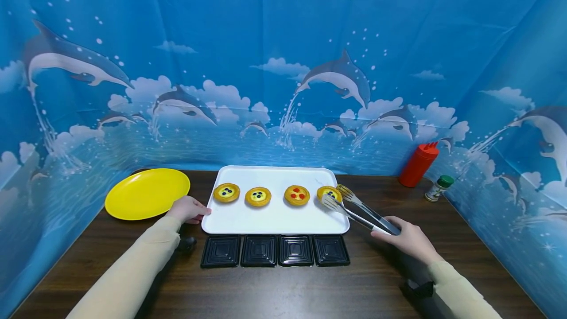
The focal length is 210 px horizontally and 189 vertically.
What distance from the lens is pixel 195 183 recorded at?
1462 mm

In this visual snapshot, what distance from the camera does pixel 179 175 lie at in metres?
0.62

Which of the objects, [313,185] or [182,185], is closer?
[182,185]

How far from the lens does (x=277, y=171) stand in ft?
2.29

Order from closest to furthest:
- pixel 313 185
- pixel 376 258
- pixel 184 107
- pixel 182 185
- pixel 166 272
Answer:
1. pixel 166 272
2. pixel 376 258
3. pixel 184 107
4. pixel 182 185
5. pixel 313 185

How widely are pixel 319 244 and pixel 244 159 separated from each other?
0.37 metres

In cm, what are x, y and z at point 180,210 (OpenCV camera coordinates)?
(-23.8, 12.3, 45.5)

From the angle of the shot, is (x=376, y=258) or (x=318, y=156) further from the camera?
(x=318, y=156)

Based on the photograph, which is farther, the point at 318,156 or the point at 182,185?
the point at 318,156

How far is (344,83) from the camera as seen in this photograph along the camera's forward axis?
20.49 inches

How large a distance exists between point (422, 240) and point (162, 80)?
701 mm

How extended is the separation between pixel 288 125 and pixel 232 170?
24.2cm

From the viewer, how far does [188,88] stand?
1.661 feet

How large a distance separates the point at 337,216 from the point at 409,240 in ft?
0.59

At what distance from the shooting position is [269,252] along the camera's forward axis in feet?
1.59

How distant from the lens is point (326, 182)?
0.68 m

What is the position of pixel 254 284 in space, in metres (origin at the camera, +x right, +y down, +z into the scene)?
(-0.072, 0.284, 0.427)

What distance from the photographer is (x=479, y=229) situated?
1.881ft

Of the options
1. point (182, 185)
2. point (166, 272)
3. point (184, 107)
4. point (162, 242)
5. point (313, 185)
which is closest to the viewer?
point (162, 242)

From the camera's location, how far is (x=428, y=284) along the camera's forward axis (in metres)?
0.40

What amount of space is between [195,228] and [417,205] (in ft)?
2.08

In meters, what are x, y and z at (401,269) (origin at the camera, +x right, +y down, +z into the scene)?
(0.251, 0.276, 0.472)

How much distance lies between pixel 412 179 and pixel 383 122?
24.4 centimetres
